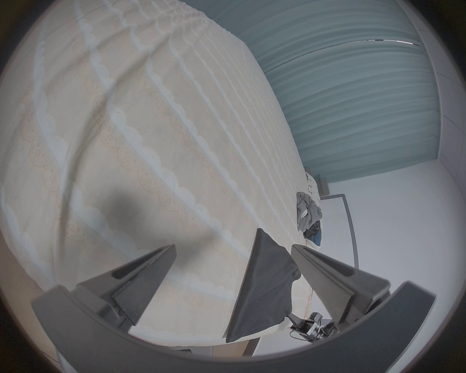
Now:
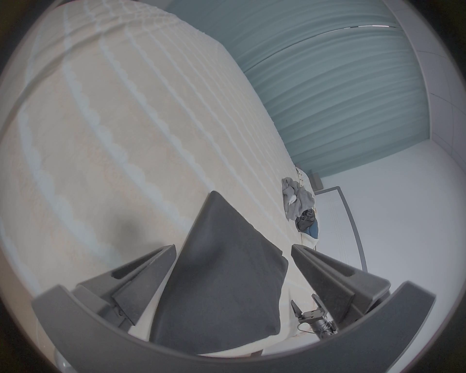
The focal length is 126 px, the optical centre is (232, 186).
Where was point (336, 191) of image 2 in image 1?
[340, 198]
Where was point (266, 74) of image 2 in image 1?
[285, 79]
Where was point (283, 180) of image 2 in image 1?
[298, 194]
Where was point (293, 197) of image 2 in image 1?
[305, 211]
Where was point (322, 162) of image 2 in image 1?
[330, 169]
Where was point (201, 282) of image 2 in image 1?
[258, 290]
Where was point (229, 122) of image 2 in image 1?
[265, 156]
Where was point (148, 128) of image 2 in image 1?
[226, 192]
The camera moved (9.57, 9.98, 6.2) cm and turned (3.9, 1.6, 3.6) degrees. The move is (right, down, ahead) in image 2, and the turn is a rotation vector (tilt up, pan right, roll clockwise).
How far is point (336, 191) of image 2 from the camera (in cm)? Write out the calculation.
Match in image 1: (340, 198)
Lens distortion: too large to triangulate
Estimated depth ≈ 127.0 cm
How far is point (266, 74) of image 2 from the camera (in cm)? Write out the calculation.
Match in image 1: (285, 79)
Lens distortion: too large to triangulate
Estimated depth ≈ 101.9 cm
